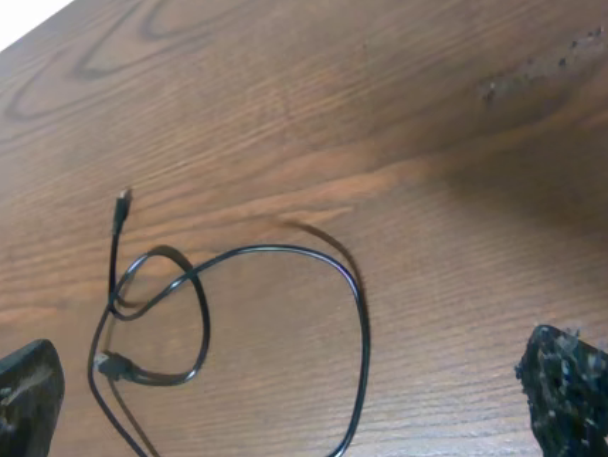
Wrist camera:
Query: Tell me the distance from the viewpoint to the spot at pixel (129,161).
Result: Approx. 40.6 centimetres
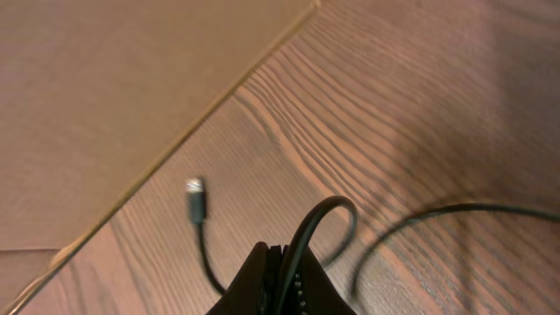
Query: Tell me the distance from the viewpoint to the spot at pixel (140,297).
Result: Approx. 26.6 centimetres
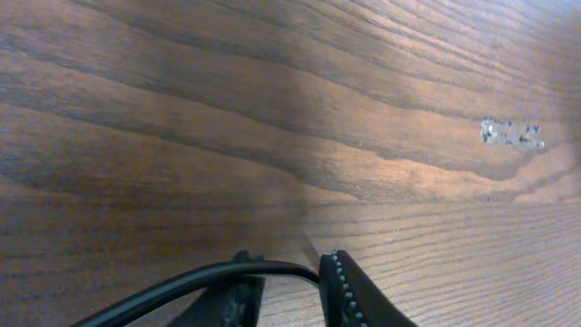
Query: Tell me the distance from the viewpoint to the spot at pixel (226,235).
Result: Approx. 10.1 centimetres
